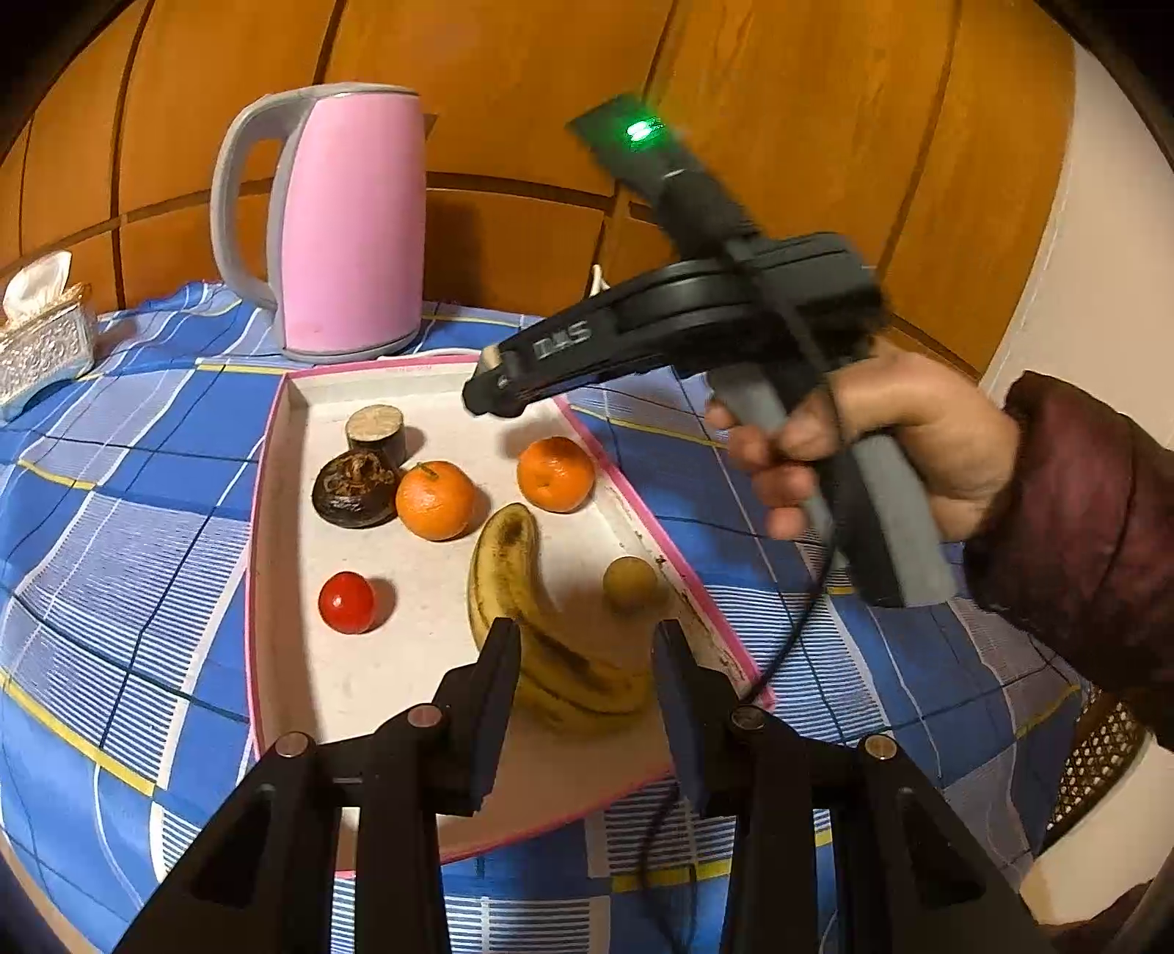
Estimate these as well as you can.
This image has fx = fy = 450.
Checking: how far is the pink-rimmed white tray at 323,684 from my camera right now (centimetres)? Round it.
around 15 cm
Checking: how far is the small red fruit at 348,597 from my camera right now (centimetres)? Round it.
around 16 cm
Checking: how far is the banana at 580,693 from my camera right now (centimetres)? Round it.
around 15 cm
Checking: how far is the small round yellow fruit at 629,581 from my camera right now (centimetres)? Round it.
around 21 cm
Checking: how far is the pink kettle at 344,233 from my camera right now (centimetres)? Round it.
around 26 cm
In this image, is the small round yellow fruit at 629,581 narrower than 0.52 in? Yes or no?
no
